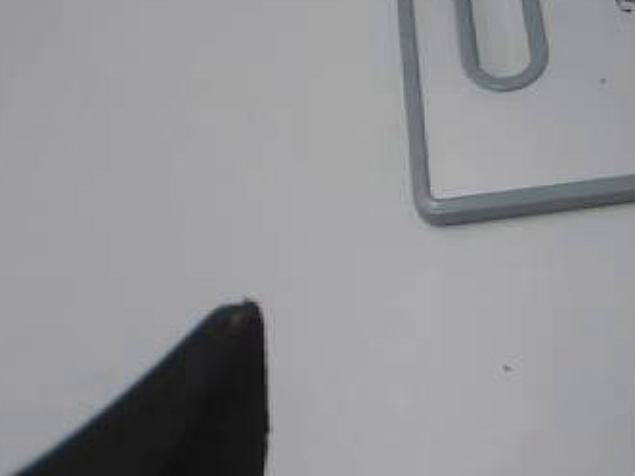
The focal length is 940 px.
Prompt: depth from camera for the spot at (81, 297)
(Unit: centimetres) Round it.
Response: 42

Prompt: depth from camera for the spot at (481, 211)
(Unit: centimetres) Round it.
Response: 39

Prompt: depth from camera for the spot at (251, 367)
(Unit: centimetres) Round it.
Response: 12

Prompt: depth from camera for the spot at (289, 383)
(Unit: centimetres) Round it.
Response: 39

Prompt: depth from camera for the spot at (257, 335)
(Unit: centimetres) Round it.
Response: 12

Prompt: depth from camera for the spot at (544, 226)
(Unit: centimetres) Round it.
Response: 39

